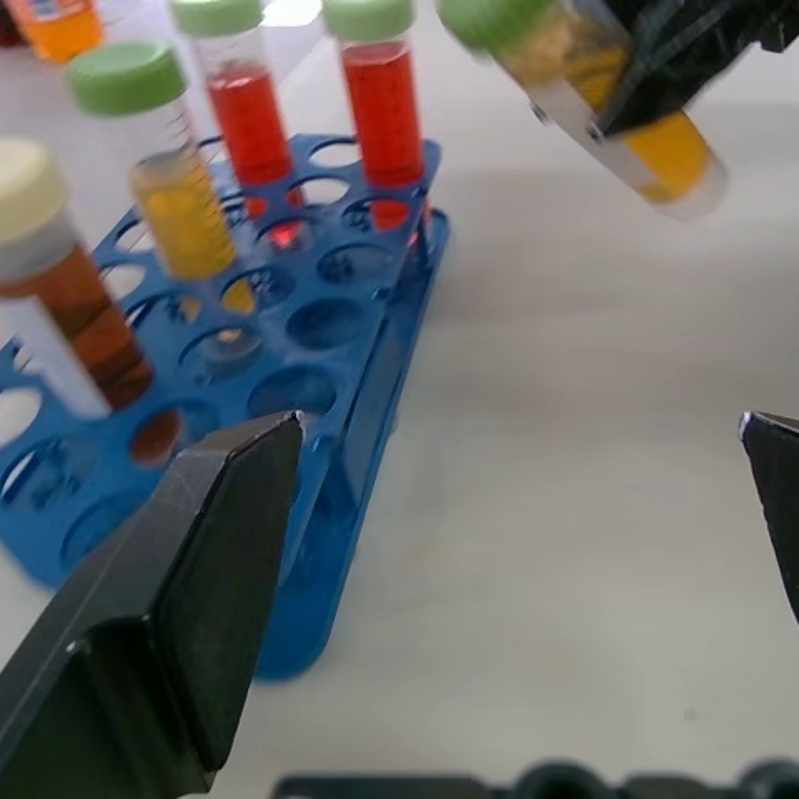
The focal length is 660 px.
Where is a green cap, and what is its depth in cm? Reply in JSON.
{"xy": [135, 75], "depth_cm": 20.1}
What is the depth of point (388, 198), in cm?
28.7
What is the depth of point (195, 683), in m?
0.064
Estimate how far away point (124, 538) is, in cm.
6.5
